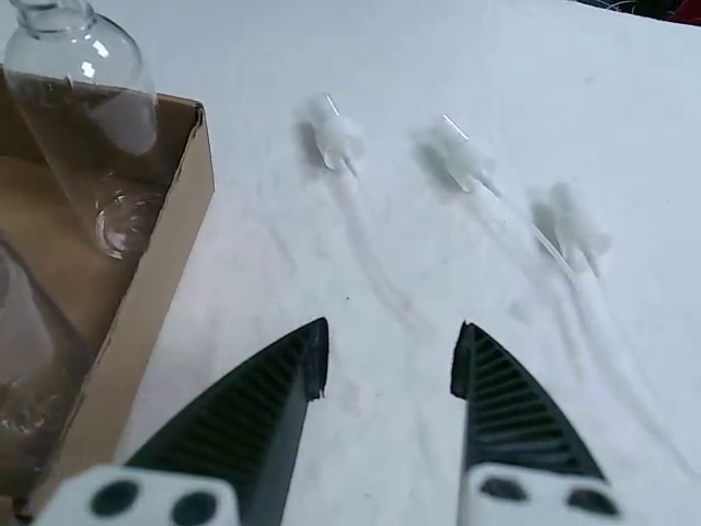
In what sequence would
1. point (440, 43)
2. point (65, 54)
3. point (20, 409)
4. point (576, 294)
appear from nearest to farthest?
point (65, 54)
point (20, 409)
point (576, 294)
point (440, 43)

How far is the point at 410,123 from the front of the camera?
0.296 meters

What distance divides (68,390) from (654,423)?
0.785 ft

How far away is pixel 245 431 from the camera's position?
9.2cm

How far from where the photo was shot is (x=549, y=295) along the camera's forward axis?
0.241m

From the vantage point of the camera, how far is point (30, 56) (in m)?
0.140

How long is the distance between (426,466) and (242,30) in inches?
11.19

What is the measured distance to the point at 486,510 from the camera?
0.072 meters

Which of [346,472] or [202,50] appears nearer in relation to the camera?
[346,472]

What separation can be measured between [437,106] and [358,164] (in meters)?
0.074

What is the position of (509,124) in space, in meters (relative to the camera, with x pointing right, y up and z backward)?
(0.092, 0.086, -0.307)

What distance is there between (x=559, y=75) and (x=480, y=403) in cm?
31.0

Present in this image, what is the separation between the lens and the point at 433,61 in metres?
0.331

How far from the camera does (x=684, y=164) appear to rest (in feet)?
1.010

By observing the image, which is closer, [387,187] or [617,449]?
[617,449]

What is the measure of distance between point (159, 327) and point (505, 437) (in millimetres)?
157

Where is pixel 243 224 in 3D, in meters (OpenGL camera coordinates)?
(-0.057, 0.019, -0.240)

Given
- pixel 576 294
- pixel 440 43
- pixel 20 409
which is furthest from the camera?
pixel 440 43

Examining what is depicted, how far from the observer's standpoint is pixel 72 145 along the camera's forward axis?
16.1 cm

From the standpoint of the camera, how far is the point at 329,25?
338 millimetres

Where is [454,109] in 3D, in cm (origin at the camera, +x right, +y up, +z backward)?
(5.8, 9.6, -30.8)

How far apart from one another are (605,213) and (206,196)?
0.213m

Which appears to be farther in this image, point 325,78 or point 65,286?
point 325,78
